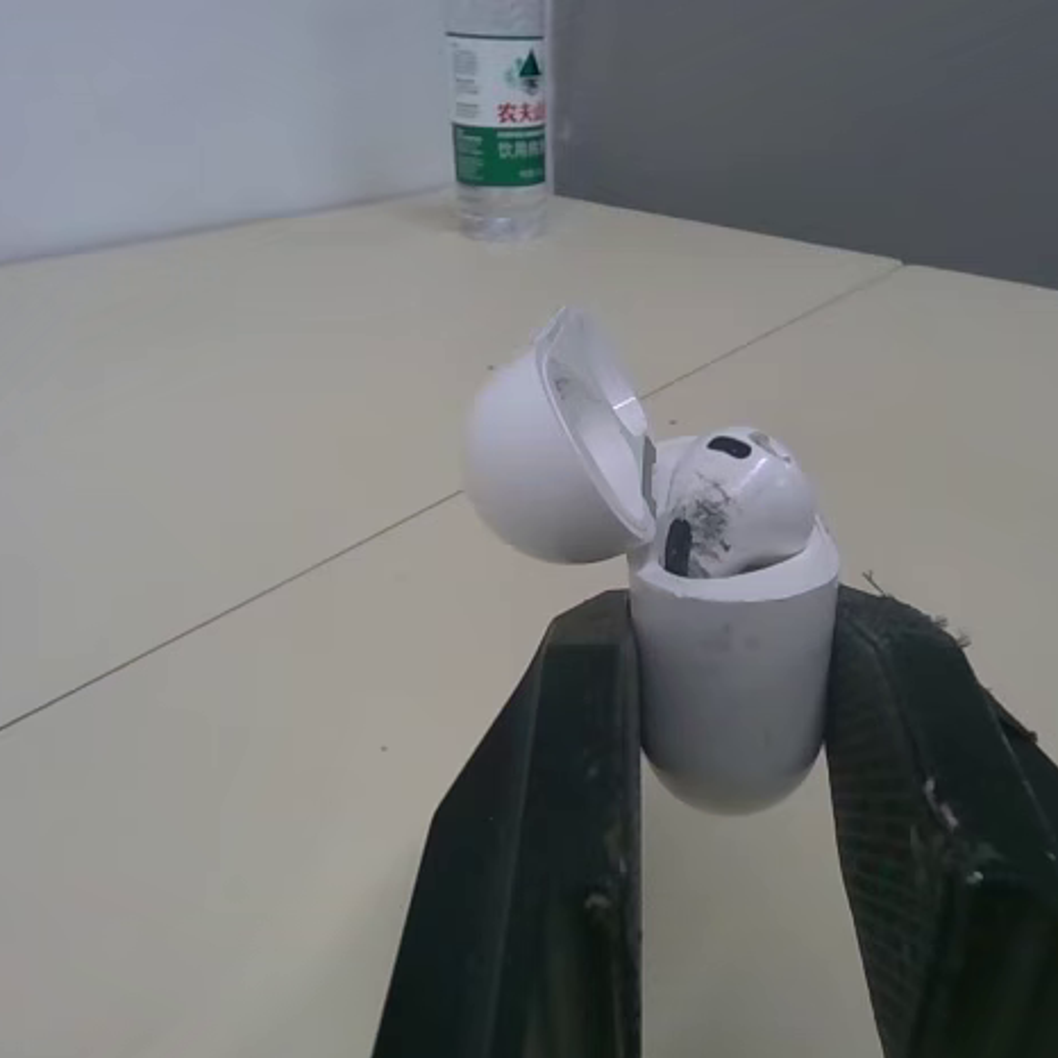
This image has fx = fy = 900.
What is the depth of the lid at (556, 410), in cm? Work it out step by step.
Actual size ≈ 2.1 cm
Edge pixels: (554, 319), (561, 562)
Size in the image = √((561 − 554)² + (562 − 319)²) = 243 px
Distance from the camera = focal length × actual size / size in the image = 900 × 2.1 / 243 = 7.8 cm
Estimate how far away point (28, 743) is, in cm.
19.8
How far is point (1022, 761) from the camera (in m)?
0.066
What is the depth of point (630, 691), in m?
0.072
